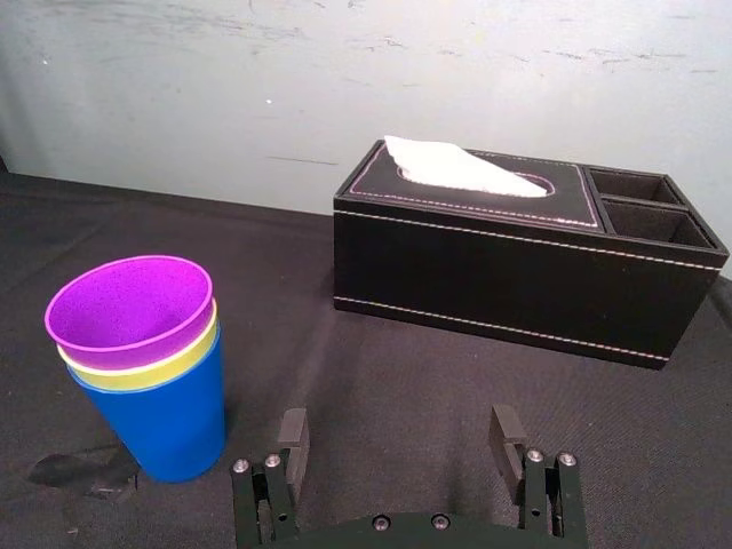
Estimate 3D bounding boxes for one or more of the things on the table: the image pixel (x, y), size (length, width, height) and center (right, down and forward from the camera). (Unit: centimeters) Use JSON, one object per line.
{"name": "blue plastic cup", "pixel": [174, 429], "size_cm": [5.6, 1.7, 7.9], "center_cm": [-8.8, 7.6, 20.8]}

